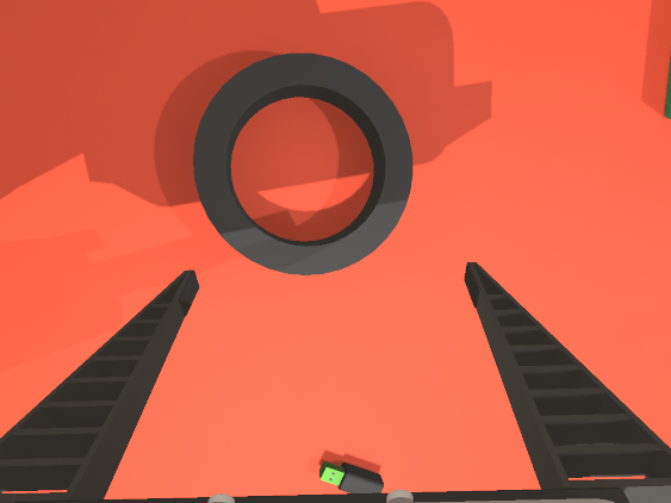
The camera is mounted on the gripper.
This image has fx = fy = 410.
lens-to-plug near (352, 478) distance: 0.232 meters
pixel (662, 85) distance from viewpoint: 0.244 meters
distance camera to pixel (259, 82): 0.186 meters
